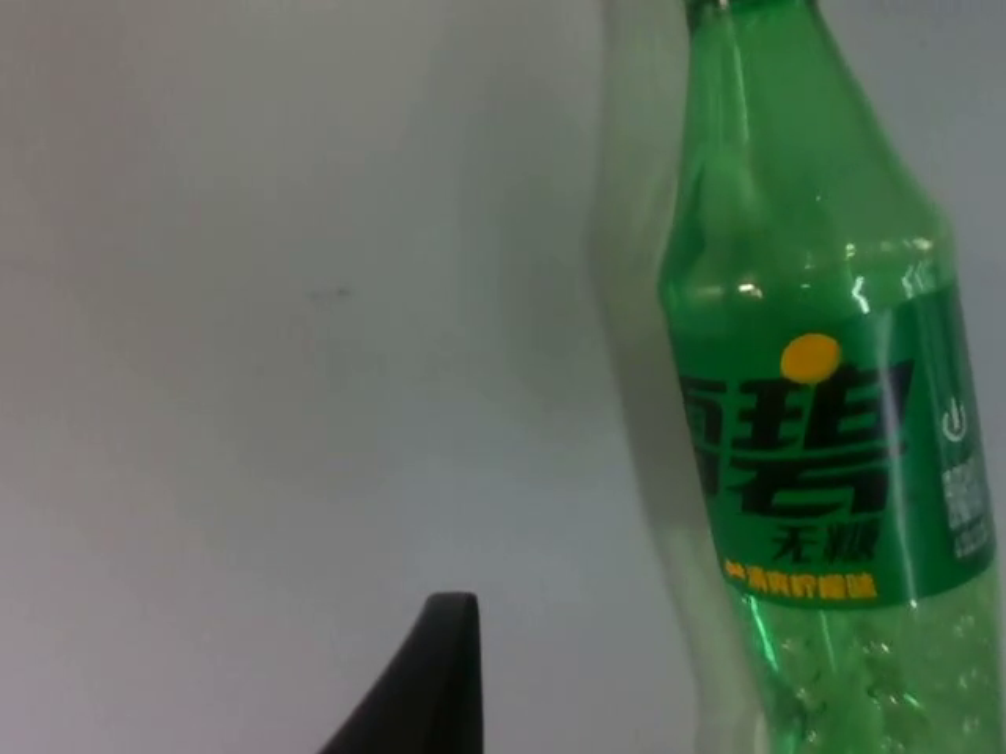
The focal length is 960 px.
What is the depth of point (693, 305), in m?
0.201
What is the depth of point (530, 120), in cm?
22.2
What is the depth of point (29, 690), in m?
0.209
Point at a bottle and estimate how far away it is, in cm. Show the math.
Location: (808, 275)
Opposite edges: (685, 400), (966, 359)
Size in pixels = sqrt((966 - 685)^2 + (400 - 359)^2) = 284 px
Real size ≈ 5.7 cm
Distance = focal length * real size / size in pixels = 960 * 5.7 / 284 = 19.3 cm
